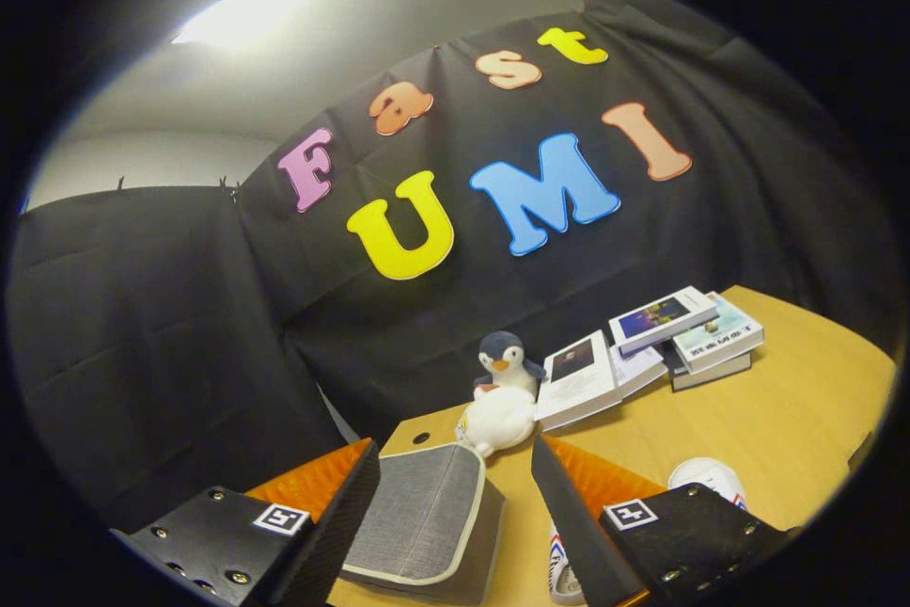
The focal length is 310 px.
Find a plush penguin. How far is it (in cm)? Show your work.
Pixel: (515, 372)
Edge pixels: (478, 357), (542, 368)
Size in pixels = sqrt((542 - 478)^2 + (368 - 357)^2) = 65 px
Physical size: about 15.0 cm
Depth = focal length * physical size / size in pixels = 310 * 15.0 / 65 = 71.5 cm
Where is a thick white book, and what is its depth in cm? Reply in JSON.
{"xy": [669, 315], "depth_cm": 56.5}
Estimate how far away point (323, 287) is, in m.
1.061
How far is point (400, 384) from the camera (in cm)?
107.5
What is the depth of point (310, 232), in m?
1.024
